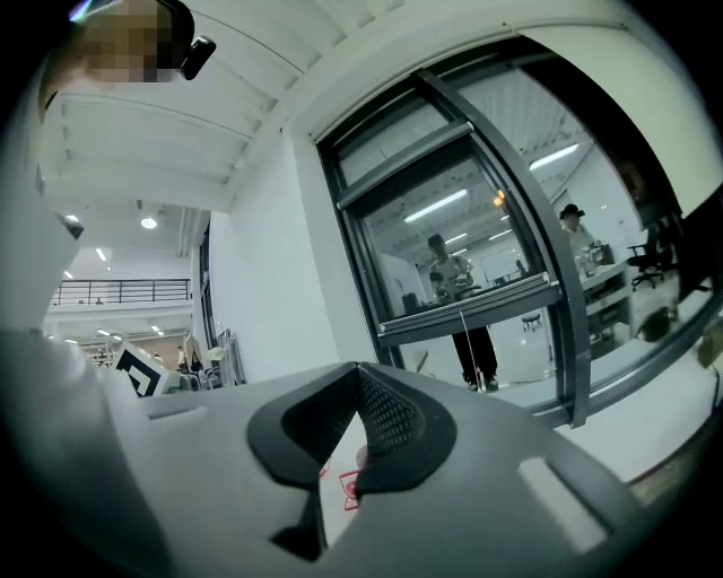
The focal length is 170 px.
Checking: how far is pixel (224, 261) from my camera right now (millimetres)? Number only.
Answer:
1410
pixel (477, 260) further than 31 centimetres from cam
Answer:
Yes.
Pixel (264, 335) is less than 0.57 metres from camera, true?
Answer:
No.
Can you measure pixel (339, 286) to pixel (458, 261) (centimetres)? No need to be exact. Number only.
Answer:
49
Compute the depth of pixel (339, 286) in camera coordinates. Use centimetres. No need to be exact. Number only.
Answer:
73
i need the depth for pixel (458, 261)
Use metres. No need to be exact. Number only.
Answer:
0.60
